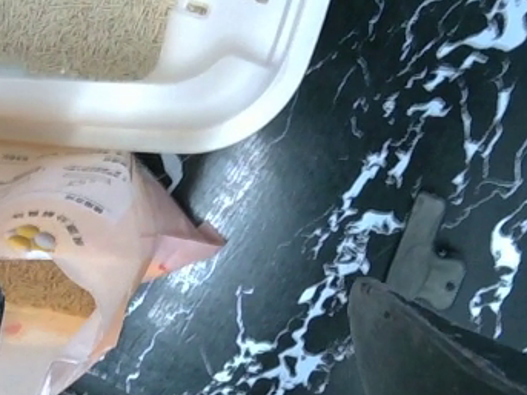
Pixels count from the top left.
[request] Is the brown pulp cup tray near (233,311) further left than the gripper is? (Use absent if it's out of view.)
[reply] absent
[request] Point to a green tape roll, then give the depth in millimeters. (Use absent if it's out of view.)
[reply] absent
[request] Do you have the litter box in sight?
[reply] yes
